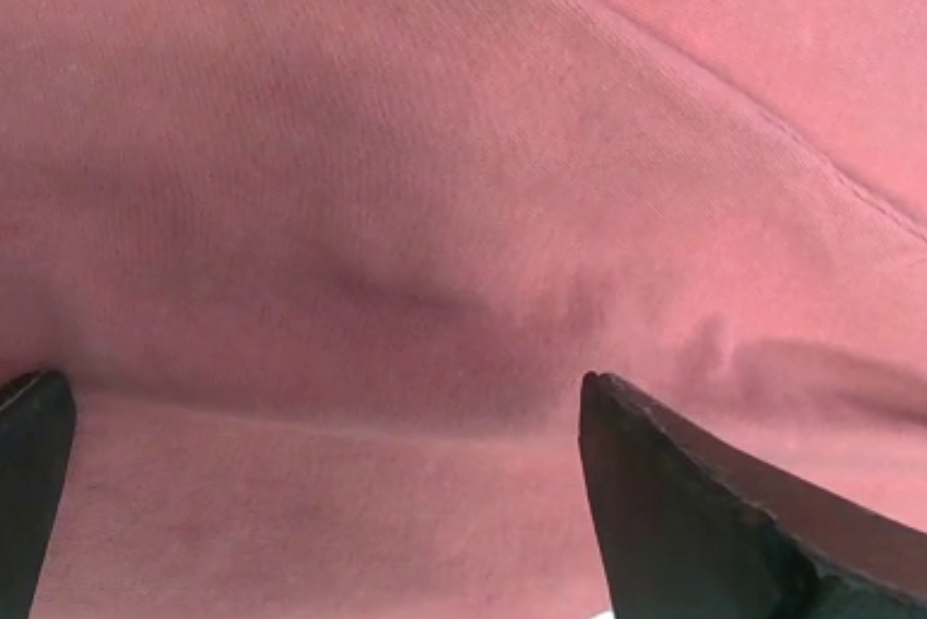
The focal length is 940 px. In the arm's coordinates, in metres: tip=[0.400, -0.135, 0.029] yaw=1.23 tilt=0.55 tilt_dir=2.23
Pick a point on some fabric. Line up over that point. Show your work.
Fabric: pixel (326, 54)
Spot straight below the gripper: (292, 341)
Error right in the picture ≈ 0.007 m
Error up in the picture ≈ 0.050 m
Picture right, in the arm's axes = (cos(yaw), sin(yaw)) = (cos(1.23), sin(1.23)) = (0.334, 0.942)
Picture up, in the arm's axes = (-sin(yaw), cos(yaw)) = (-0.942, 0.334)
Move = error right × picture right + error up × picture up = 0.007 × (0.334, 0.942) + 0.050 × (-0.942, 0.334) = (-0.045, 0.023) m
Goal = tip + move = (0.400, -0.135) + (-0.045, 0.023) = (0.355, -0.112) m
Distance to move = √((-0.045)² + 0.023²) = 0.051 m
Already lined up (within 0.02 m)? 0.051 ≥ 0.02, so no
